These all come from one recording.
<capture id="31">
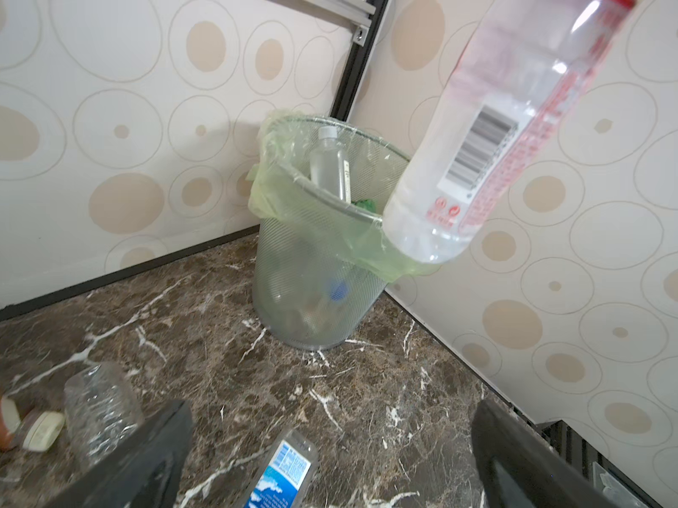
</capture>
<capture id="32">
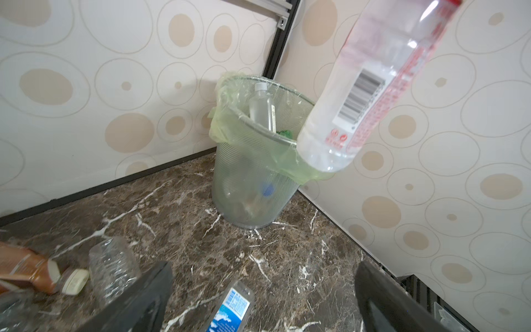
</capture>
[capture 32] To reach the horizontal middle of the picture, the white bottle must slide left.
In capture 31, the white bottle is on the right.
